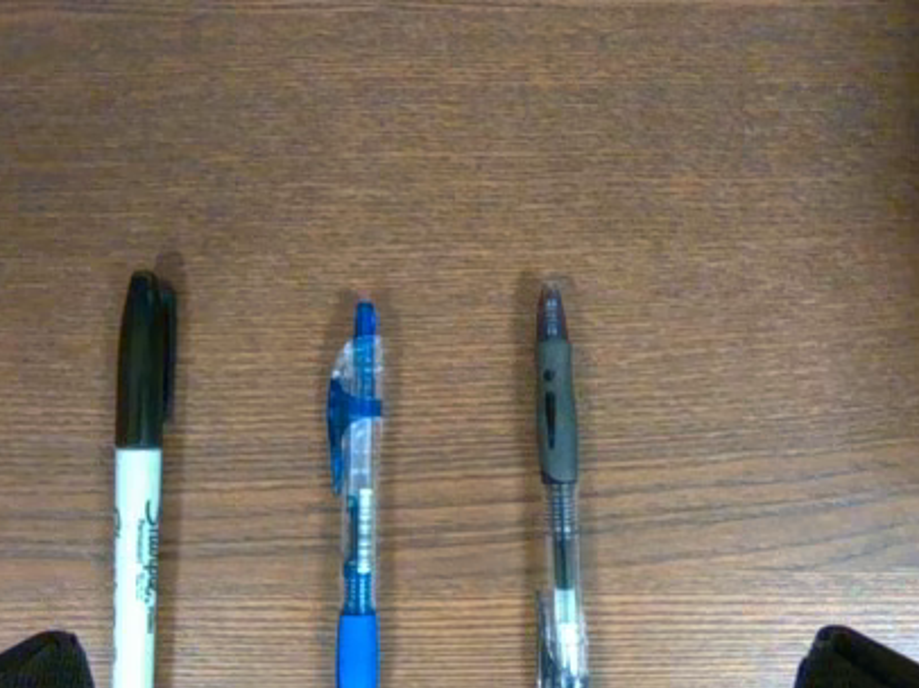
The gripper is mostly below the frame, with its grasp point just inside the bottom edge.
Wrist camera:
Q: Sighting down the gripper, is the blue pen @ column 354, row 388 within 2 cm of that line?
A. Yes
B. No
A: B. No
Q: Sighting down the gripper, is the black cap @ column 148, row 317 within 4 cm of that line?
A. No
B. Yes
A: A. No
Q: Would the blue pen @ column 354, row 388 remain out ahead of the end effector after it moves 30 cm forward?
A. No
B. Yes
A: A. No
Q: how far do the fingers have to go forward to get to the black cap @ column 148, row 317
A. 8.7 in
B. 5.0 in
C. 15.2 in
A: B. 5.0 in
